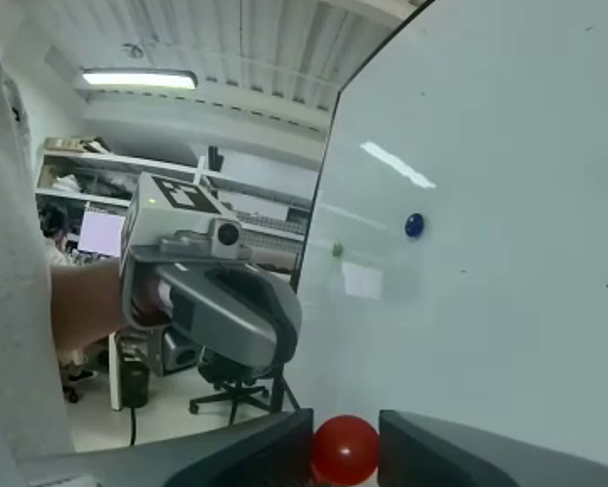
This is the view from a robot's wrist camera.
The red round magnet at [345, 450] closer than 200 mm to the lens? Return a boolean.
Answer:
True
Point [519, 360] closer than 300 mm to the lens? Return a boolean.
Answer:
True
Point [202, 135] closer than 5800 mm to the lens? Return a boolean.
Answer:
True
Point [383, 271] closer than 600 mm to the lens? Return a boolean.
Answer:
True
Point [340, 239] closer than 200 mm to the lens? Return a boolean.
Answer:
False
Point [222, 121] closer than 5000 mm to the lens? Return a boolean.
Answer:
True
